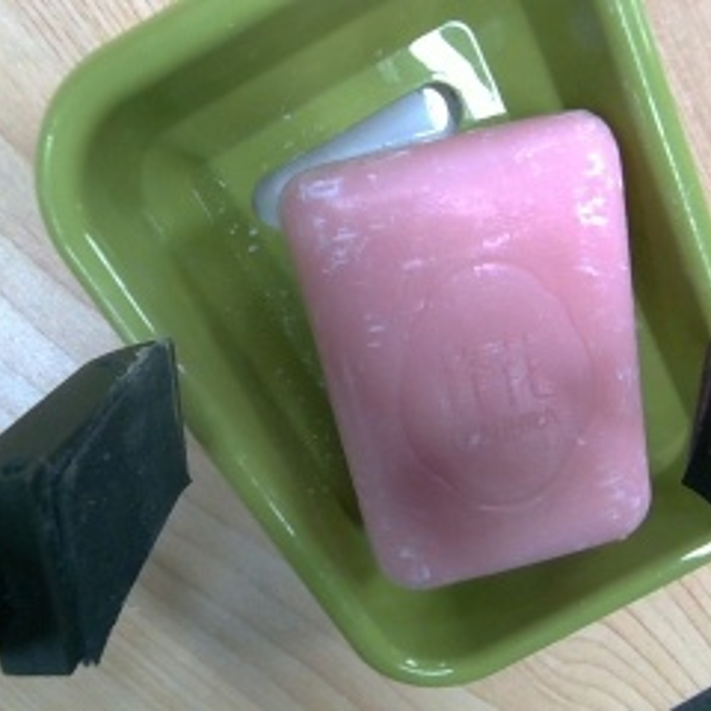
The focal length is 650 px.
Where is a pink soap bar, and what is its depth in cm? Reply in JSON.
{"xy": [469, 356], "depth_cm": 8.0}
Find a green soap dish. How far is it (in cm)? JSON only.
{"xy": [93, 194], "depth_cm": 9.4}
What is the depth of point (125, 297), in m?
0.094
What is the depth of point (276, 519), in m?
0.113
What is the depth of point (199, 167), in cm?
12.0
